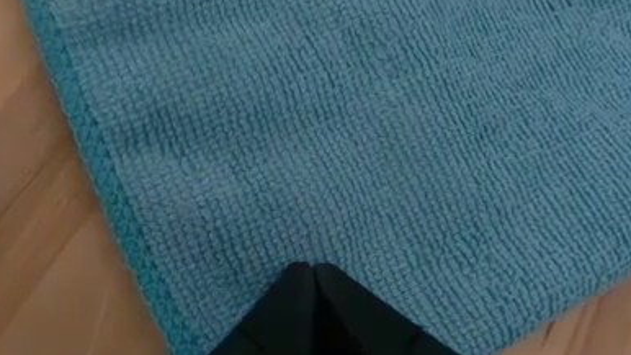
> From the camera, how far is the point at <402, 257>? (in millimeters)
About 114 millimeters.
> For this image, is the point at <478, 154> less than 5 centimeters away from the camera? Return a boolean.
False
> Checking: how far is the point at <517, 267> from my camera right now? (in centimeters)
About 11.6 centimeters.
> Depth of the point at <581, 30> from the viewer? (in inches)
About 5.4 inches.
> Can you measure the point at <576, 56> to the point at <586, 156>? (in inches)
About 1.0 inches.
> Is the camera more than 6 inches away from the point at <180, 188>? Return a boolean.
False
